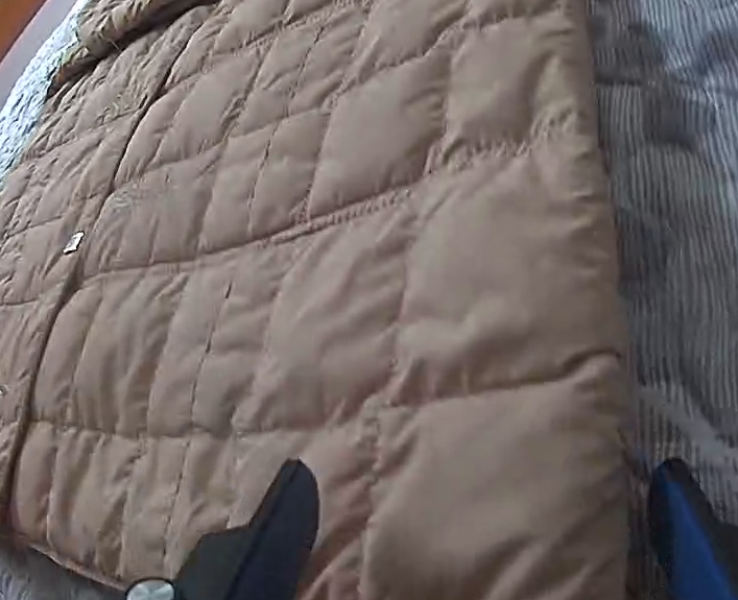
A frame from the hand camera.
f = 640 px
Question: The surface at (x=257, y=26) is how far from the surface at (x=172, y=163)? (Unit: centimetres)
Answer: I get 7.6 cm.

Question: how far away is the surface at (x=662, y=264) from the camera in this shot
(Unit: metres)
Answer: 0.130 m or so.

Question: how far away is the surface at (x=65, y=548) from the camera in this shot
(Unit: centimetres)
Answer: Roughly 18.8 cm.

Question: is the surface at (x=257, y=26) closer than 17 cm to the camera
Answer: No.

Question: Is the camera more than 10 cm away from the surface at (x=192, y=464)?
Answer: Yes.

